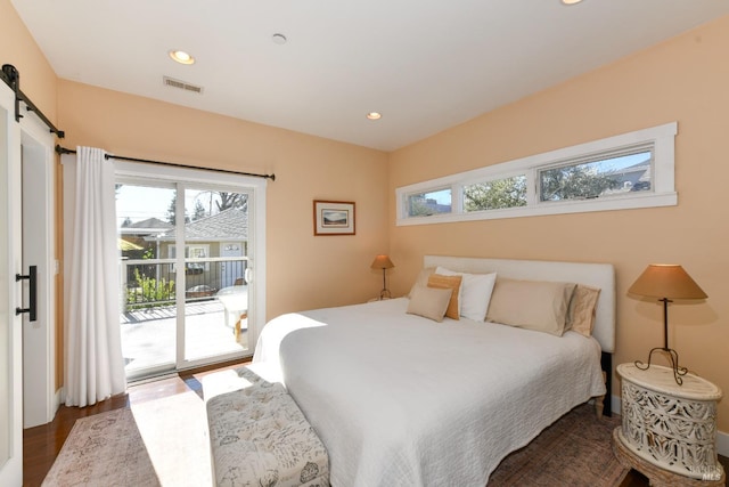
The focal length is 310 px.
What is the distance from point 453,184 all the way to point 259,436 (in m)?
3.24

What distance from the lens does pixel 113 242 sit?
9.03 ft

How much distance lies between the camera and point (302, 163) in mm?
3967

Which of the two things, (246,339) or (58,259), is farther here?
(246,339)

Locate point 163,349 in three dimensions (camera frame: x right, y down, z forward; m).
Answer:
(-2.15, 1.13, 3.29)

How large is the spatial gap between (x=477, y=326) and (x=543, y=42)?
2.18m

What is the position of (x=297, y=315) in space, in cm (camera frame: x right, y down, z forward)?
(-62, 67, 286)

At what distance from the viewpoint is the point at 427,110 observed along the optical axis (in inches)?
131

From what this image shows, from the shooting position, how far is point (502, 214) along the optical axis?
3.22 m

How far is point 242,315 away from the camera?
371cm

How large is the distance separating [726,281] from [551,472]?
5.36 feet

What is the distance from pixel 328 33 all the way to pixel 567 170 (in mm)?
2338

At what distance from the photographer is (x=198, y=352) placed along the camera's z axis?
346 centimetres

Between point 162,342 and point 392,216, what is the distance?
331 cm

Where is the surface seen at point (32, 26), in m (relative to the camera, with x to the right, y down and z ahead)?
(-2.21, -1.44, 2.05)

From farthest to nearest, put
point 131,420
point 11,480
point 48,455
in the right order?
point 131,420 > point 48,455 > point 11,480

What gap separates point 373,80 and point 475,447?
108 inches

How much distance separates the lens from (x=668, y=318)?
2.16m

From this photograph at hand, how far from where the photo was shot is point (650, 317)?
2.27 m

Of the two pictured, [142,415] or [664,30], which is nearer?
[664,30]

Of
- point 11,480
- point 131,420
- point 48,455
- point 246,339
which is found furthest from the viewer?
point 246,339

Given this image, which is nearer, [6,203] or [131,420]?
[6,203]

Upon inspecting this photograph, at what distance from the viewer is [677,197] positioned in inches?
84.1
